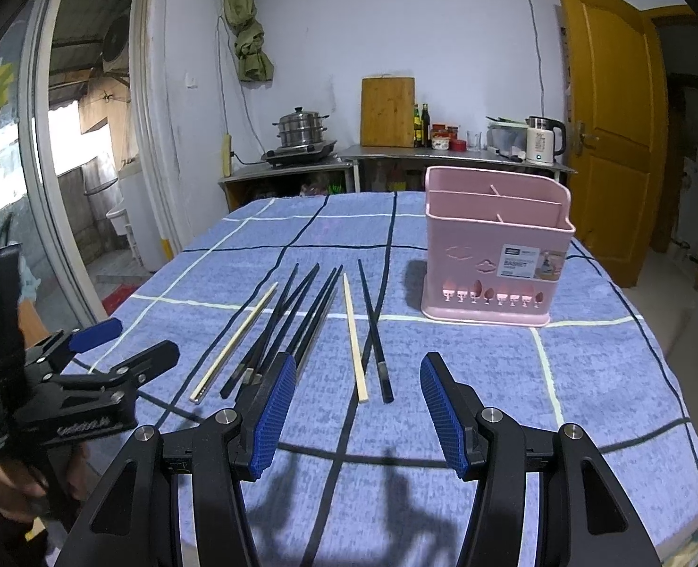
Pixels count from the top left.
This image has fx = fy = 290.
The depth of the point at [427, 48] is 1234mm.
The z-distance from the camera to the point at [465, 68] is 1249mm.
The depth of the point at [232, 505] is 44mm.
Seen from the camera, the point at [501, 420] lies at a depth of 67mm.
The camera sees the point at [334, 529] at a depth of 130mm.
